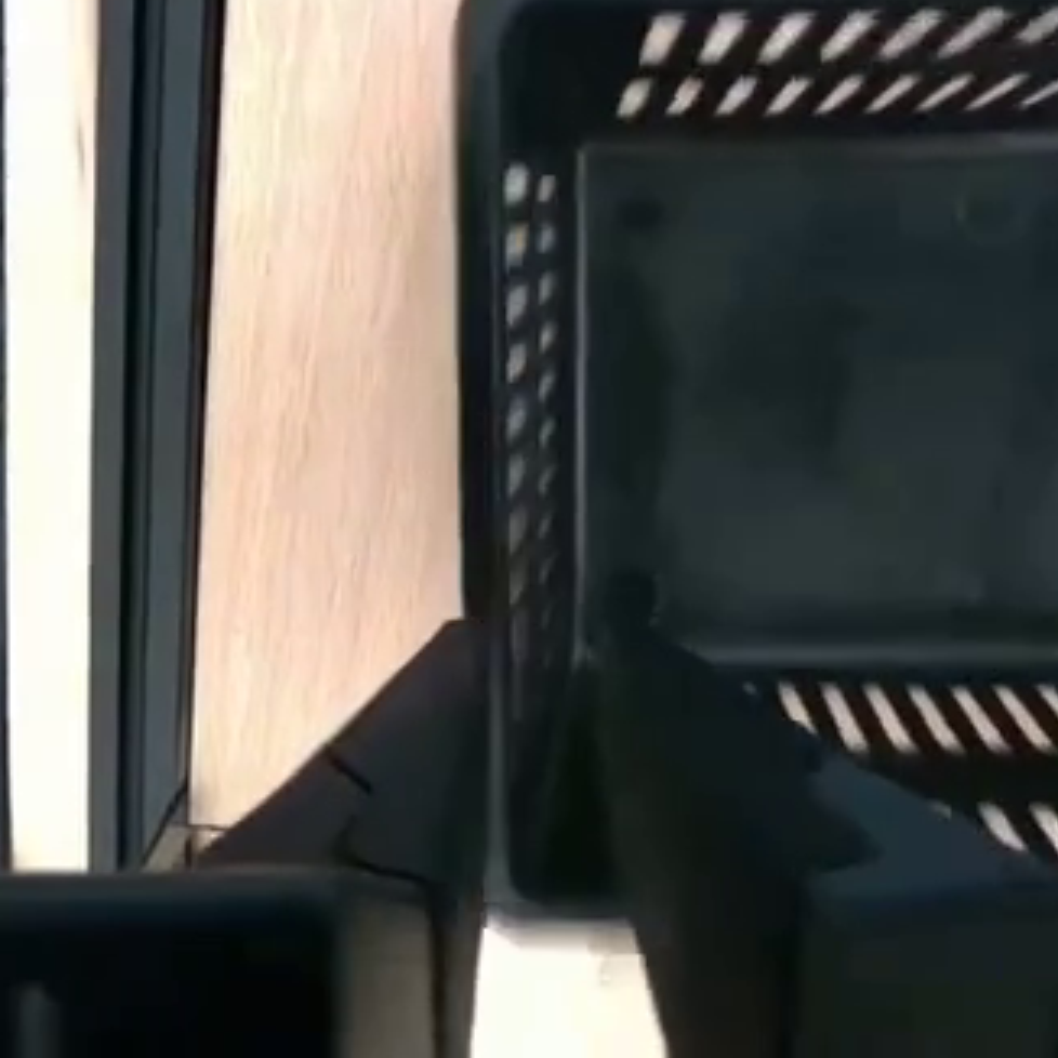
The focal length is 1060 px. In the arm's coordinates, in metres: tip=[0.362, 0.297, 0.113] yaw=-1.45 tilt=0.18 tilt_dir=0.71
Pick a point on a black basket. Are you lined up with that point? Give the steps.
Black basket: pixel (968, 313)
Where the gripper would land: (543, 564)
Gap right in the picture ~ 0.068 m
Gap up in the picture ~ 0.034 m
Picture right, in the arm's axes = (cos(yaw), sin(yaw)) = (cos(-1.45), sin(-1.45)) = (0.121, -0.993)
Picture up, in the arm's axes = (-sin(yaw), cos(yaw)) = (0.993, 0.121)
Move = gap right * picture right + gap up * picture up = 0.068 * (0.121, -0.993) + 0.034 * (0.993, 0.121) = (0.042, -0.063) m
New position = tip + move = (0.362, 0.297) + (0.042, -0.063) = (0.404, 0.234) m
Length of the move = sqrt(0.042**2 + (-0.063)**2) = 0.076 m
Lined up (within 0.02 m)? 0.076 >= 0.02, so no
